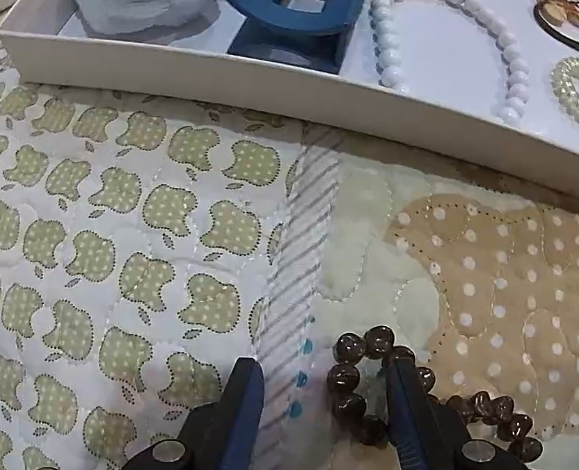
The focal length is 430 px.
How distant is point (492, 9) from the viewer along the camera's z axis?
0.626ft

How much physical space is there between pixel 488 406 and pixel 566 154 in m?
0.091

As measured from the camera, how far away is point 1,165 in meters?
0.148

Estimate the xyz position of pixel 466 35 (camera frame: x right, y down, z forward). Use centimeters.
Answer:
(8.4, -10.0, 18.1)

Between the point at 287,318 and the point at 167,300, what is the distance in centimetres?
4.0

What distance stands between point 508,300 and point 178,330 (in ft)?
0.374

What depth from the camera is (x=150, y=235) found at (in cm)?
14.2

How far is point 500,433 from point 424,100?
11.2 centimetres

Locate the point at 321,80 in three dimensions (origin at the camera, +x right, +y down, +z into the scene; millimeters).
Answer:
(9, -49, 128)

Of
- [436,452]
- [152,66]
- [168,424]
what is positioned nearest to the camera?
[436,452]

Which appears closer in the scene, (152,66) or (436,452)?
(436,452)

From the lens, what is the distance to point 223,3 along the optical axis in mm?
181

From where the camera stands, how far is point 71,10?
17.7 cm

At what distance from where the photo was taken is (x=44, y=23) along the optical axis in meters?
0.161

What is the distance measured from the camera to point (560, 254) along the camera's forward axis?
0.144m

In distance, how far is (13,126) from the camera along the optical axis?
154mm

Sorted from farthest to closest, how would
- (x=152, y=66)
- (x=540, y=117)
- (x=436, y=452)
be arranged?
(x=540, y=117), (x=152, y=66), (x=436, y=452)

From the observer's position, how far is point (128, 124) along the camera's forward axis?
15.7 centimetres

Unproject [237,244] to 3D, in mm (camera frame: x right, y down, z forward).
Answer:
(-17, 3, 142)

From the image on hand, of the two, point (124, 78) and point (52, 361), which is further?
point (124, 78)

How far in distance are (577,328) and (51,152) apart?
21.8 cm

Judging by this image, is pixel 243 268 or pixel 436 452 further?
pixel 243 268
